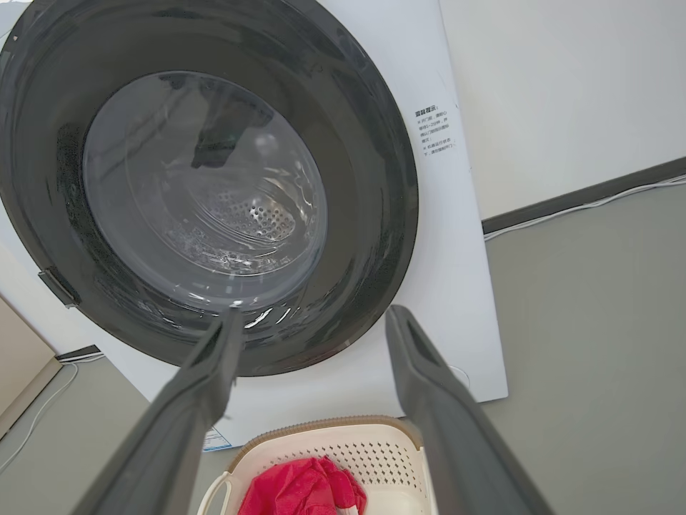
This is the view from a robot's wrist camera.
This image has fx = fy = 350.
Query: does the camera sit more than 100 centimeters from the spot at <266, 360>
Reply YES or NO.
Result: NO.
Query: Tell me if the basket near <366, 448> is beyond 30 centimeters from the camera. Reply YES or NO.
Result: YES.
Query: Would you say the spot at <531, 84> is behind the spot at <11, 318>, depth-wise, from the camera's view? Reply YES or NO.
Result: NO.
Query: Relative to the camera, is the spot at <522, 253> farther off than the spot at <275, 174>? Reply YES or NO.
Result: YES.
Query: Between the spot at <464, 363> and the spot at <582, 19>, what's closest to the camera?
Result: spot at <464, 363>
